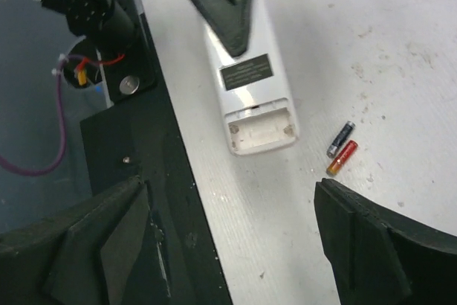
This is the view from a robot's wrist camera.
From the camera's angle, does the black label at pixel (x=251, y=71) head right if it's pushed away from the dark battery at pixel (x=349, y=126)?
a. yes
b. no
b

In a depth map where nearer surfaces are rendered brighter, which of the reddish battery at pixel (x=349, y=149) or the black label at pixel (x=251, y=71) would appear darker?
a. the reddish battery
b. the black label
a

The reddish battery at pixel (x=349, y=149) lands on which side, right or left, if the image is flipped top-to-bottom?
a. right
b. left
a

If the gripper's lateral error is its position minus the dark battery at pixel (x=349, y=126)'s, with leftward positive in the camera view, is that error positive or negative?
a. positive
b. negative
a

In the camera's view, which way, left or right, should the reddish battery at pixel (x=349, y=149) be pushed to move it toward the gripper?
a. left
b. right
a

